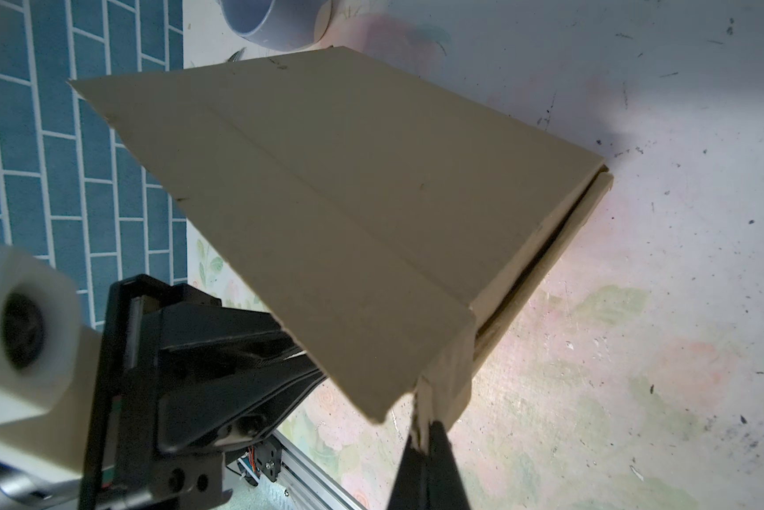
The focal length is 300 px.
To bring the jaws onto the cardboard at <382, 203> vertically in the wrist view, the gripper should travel five centimetres up.
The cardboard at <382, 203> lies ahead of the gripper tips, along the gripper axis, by six centimetres.
